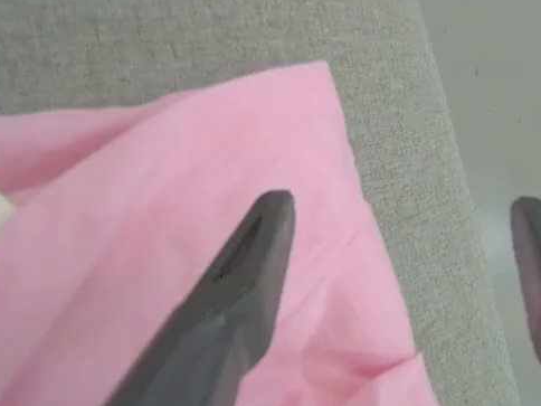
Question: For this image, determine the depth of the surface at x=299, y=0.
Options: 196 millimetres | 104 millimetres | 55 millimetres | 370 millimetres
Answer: 196 millimetres

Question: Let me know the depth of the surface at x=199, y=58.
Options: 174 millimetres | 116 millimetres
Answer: 174 millimetres

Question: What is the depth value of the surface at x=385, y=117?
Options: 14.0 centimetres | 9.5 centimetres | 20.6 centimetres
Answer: 20.6 centimetres

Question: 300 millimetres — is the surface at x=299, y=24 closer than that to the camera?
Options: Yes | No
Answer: Yes

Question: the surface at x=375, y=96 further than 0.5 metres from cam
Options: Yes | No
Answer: No

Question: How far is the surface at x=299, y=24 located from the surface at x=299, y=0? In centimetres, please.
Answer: 0.9 centimetres

